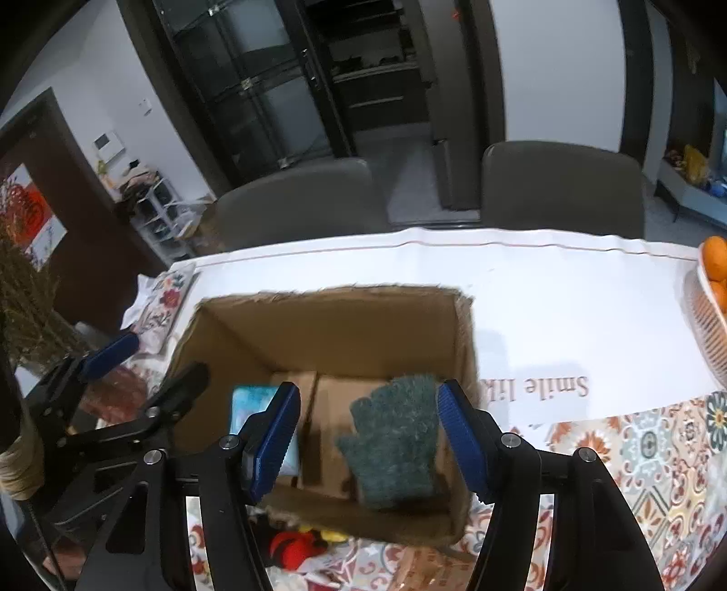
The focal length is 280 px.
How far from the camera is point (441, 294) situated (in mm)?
172

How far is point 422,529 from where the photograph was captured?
0.119 m

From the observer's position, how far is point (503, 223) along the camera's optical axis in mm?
420

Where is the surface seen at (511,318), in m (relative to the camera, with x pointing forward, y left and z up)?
(0.309, -0.175, -0.006)

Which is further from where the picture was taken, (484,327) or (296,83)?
(296,83)

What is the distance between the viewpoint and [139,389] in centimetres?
36.9

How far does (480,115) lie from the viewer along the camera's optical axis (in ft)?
3.209

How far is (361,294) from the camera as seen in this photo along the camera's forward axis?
18.8 centimetres

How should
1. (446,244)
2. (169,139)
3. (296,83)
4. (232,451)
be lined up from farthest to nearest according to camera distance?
(169,139) → (296,83) → (446,244) → (232,451)

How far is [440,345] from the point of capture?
22.2 centimetres

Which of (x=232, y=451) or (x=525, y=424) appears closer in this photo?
(x=232, y=451)

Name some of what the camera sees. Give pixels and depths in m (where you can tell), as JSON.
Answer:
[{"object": "fuzzy teal glove", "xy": [395, 437], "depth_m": 0.209}, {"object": "floral cloth", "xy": [659, 455]}]

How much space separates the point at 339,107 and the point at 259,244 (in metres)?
0.969

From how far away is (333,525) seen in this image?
0.383 ft

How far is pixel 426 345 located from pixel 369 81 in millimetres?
3079

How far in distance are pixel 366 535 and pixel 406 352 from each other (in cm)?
15.8

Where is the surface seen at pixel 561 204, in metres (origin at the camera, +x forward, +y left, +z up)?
(0.375, -0.337, 0.188)

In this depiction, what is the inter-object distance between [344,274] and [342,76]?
115.39 inches
